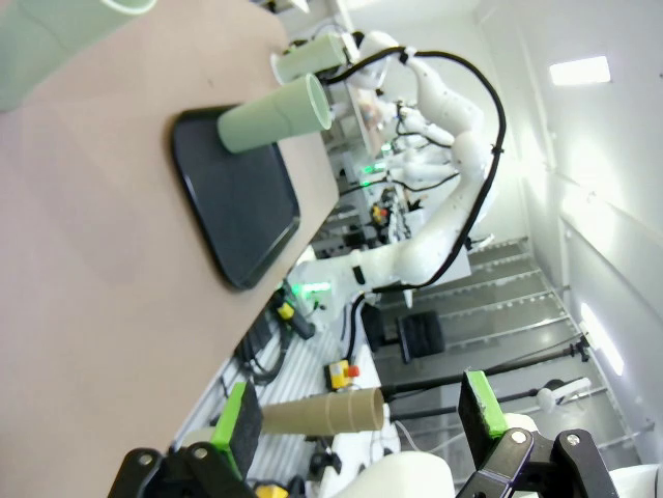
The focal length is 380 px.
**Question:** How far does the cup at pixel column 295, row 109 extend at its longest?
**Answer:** 17.8 cm

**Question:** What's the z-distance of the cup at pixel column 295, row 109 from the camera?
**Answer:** 49.7 cm

